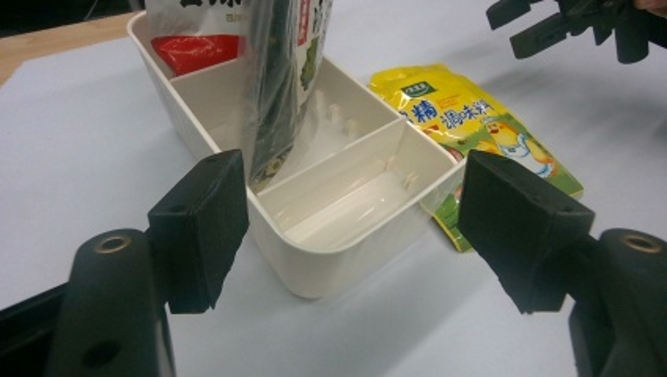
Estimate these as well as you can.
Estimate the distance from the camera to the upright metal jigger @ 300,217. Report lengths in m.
The camera can't see the upright metal jigger from here.
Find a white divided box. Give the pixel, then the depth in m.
339,252, 0.148 m
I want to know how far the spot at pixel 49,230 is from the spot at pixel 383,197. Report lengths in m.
0.240 m
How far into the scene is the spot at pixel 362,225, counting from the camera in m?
0.255 m
